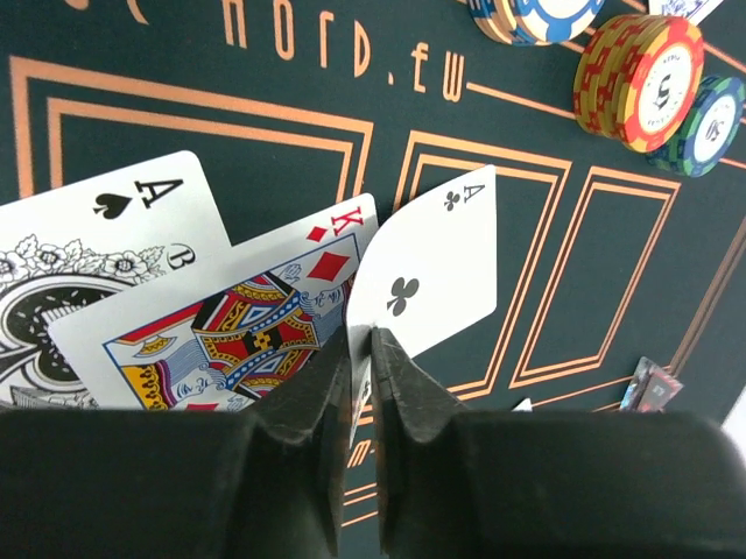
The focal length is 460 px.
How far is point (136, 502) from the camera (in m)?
0.030
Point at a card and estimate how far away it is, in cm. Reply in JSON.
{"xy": [208, 337], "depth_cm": 12.3}
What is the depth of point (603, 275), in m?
0.222
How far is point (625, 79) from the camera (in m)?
0.139
